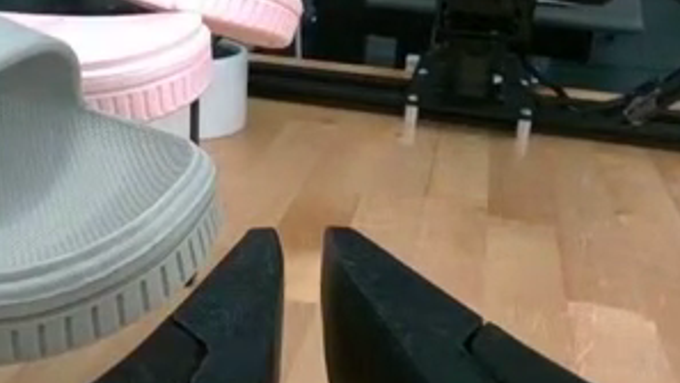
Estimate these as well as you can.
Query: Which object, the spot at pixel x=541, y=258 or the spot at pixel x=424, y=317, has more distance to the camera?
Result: Farther: the spot at pixel x=541, y=258
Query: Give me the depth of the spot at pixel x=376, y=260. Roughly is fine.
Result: Estimated at 95 mm.
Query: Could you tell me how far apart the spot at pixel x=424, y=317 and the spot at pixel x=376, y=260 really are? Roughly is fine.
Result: Looks like 18 mm.
